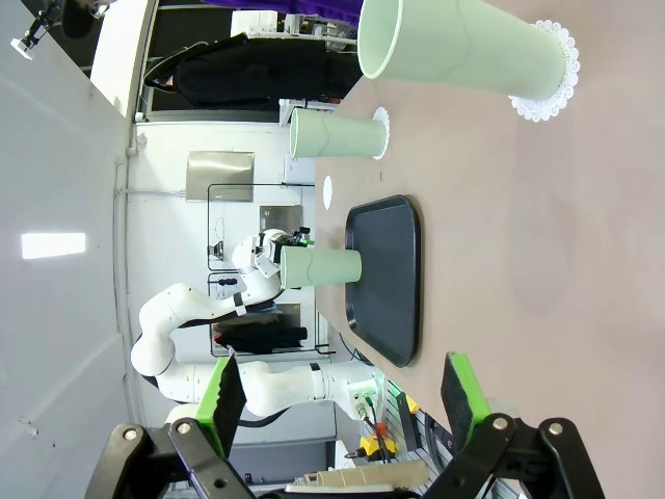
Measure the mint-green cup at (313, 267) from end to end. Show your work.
Real size ≈ 16.2 cm
Opposite edges: (281, 267), (361, 267)
Size in the image = 361 - 281 = 80 px
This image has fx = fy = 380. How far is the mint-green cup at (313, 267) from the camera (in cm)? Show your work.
Distance from the camera = focal length · real size / size in the image = 380 · 16.2 / 80 = 77.0 cm
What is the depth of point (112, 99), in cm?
354.5
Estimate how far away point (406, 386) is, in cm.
56.6
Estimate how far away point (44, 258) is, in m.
2.241
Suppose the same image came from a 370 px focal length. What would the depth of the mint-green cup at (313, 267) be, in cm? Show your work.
Distance from the camera = focal length · real size / size in the image = 370 · 16.2 / 80 = 74.9 cm
